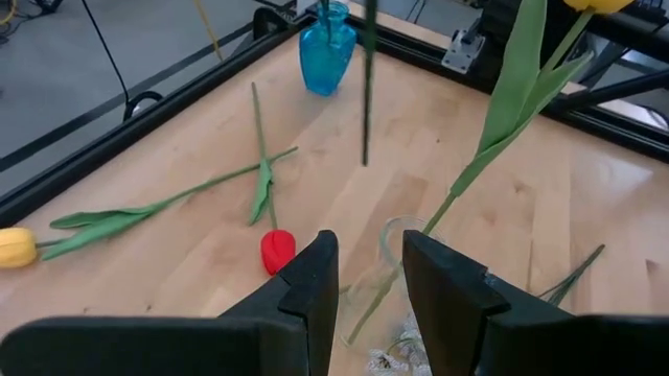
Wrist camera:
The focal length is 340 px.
gap fingertips the yellow tulip located at (17, 239) (cm): 35
the red tulip located at (277, 243) ahead of fingertips along the approach axis (cm): 20
sideways offset of the red tulip located at (277, 243) from fingertips (cm; positive means right): -7
